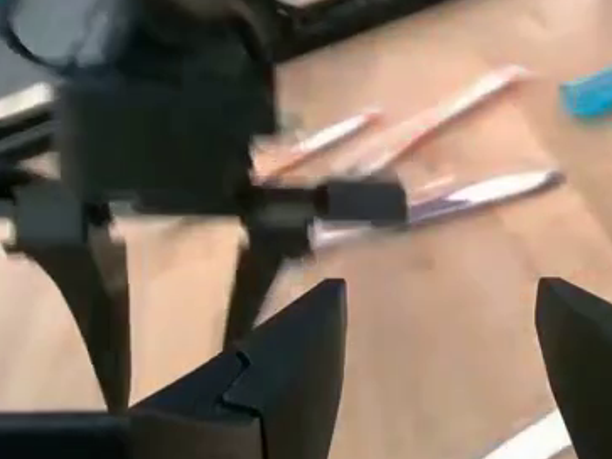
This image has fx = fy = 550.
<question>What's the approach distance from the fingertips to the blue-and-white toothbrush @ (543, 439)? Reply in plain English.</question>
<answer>Ignoring sideways offset, the blue-and-white toothbrush @ (543, 439) is ahead of the fingertips along the approach axis by 3 in.</answer>
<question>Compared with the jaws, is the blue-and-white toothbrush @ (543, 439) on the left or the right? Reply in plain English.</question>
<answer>Relative to the end effector, the blue-and-white toothbrush @ (543, 439) falls on the right.</answer>
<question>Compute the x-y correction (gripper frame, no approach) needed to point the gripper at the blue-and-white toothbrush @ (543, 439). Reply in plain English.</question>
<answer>The sideways and vertical offset from the gripper's axis to the blue-and-white toothbrush @ (543, 439) is 2 in to the right and 4 in down.</answer>
